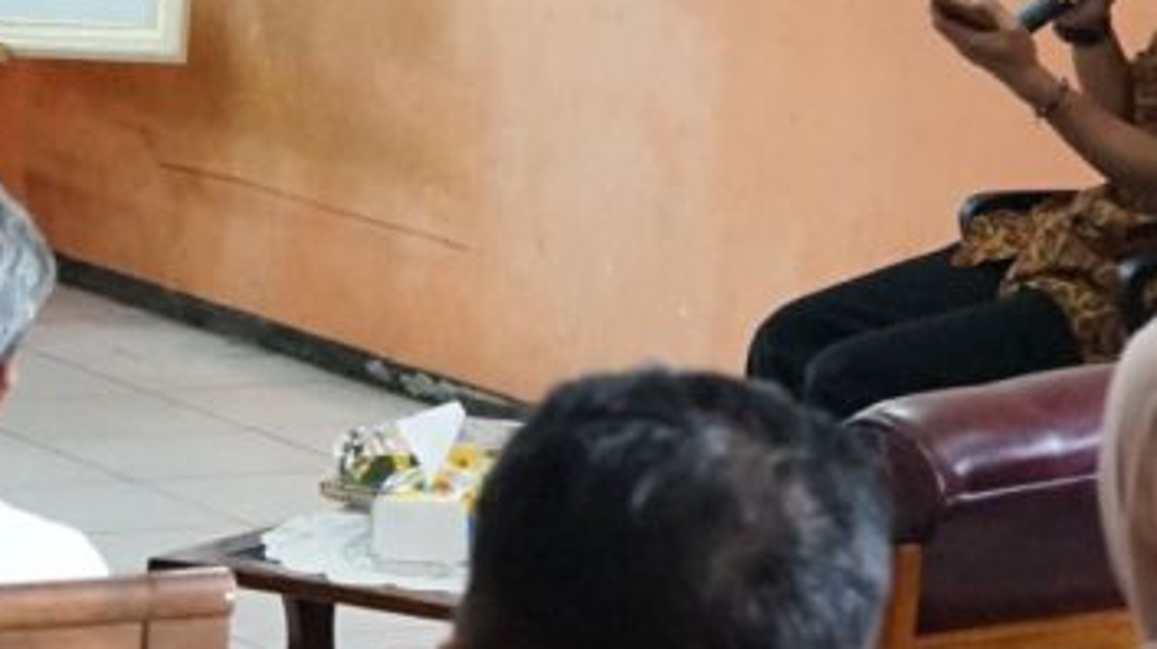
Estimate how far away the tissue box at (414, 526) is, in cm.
487.1
